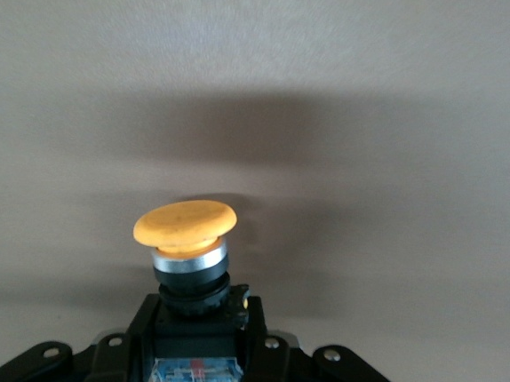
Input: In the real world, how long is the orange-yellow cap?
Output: 4.0 cm
